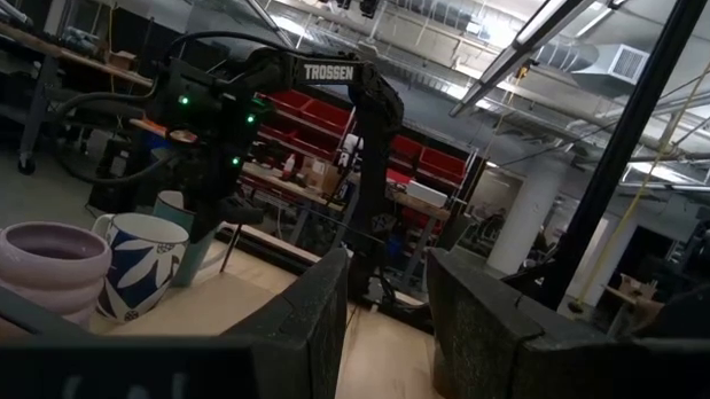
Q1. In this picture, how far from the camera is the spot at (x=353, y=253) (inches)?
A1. The camera is 30.3 inches from the spot at (x=353, y=253).

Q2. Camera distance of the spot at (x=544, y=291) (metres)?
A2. It's about 0.731 metres away.

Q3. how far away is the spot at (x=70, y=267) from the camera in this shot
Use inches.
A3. Around 12.0 inches.

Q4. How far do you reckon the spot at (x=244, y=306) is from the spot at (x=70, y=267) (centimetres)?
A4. Best guess: 21.6 centimetres.

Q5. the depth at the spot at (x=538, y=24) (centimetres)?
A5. 292.1 centimetres or so.

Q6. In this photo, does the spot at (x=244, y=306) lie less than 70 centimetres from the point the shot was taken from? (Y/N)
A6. Y

